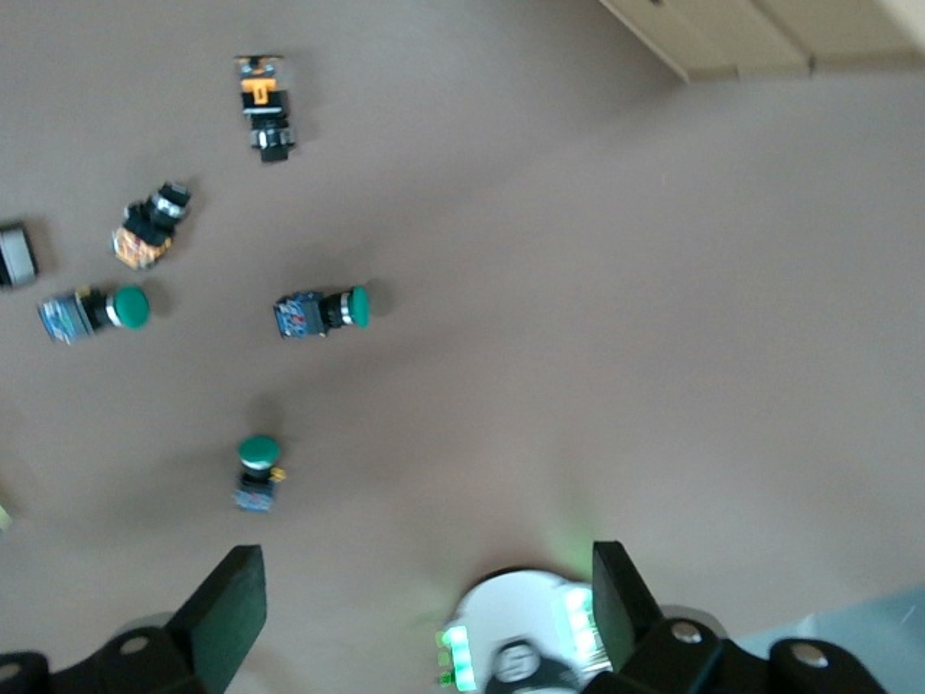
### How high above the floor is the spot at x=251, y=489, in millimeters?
29mm

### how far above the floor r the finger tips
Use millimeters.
381mm

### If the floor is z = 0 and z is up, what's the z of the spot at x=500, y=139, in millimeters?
0mm

